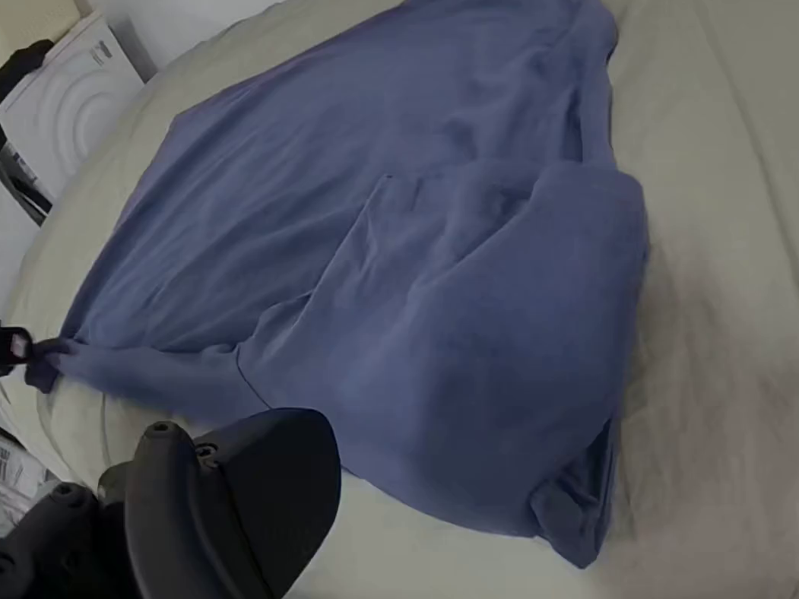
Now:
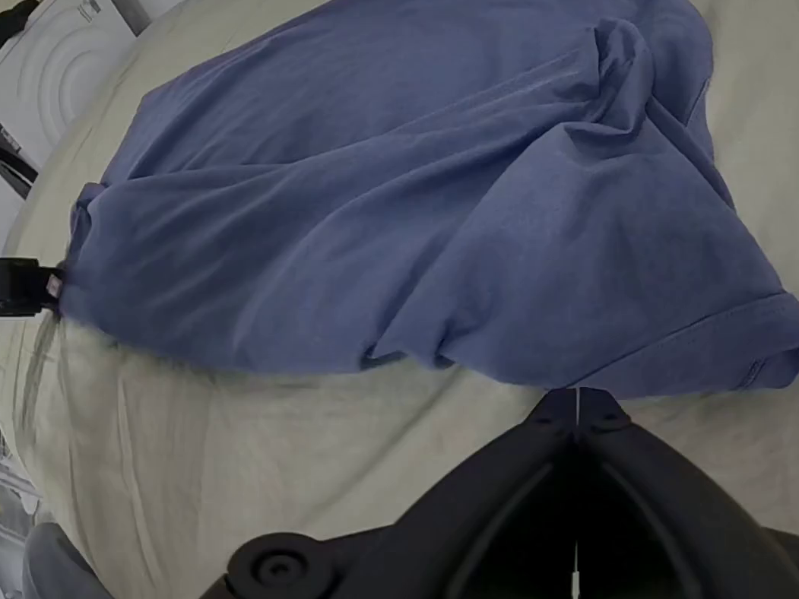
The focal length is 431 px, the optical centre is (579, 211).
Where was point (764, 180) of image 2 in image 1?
[649, 99]
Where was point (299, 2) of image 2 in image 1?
[313, 37]
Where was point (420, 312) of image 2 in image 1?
[422, 179]
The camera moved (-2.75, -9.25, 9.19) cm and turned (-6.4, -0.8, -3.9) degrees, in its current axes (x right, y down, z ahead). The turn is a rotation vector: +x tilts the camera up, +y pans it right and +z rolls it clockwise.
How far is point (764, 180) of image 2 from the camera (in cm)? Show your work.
Match in image 1: (649, 99)
Lens distortion: too large to triangulate
Depth by eye ≈ 19.0 cm
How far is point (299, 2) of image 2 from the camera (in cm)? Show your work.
Match in image 1: (313, 37)
Lens distortion: too large to triangulate
Depth by eye ≈ 43.4 cm
